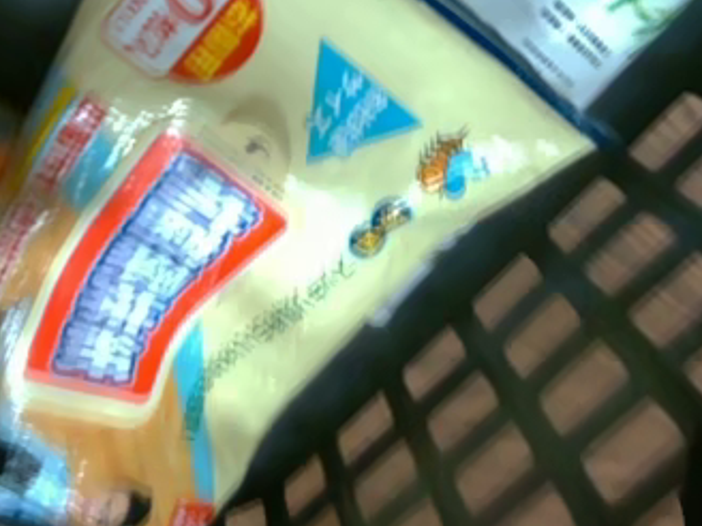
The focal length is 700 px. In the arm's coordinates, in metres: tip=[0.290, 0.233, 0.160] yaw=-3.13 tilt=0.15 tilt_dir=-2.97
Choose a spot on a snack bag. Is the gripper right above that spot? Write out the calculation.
Snack bag: at (285, 131)
Where the gripper would land: (249, 171)
Gap right in the picture ≈ 0.009 m
Gap up in the picture ≈ 0.011 m
Picture right, in the arm's axes = (cos(yaw), sin(yaw)) = (cos(-3.13), sin(-3.13)) = (-1.000, -0.012)
Picture up, in the arm's axes = (-sin(yaw), cos(yaw)) = (0.012, -1.000)
Move = gap right · picture right + gap up · picture up = 0.009 · (-1.000, -0.012) + 0.011 · (0.012, -1.000) = (-0.009, -0.011) m
Target = tip + move = (0.290, 0.233) + (-0.009, -0.011) = (0.281, 0.222) m
Length of the move = √((-0.009)² + (-0.011)²) = 0.014 m
Lined up (within 0.02 m)? 0.014 < 0.02, so yes
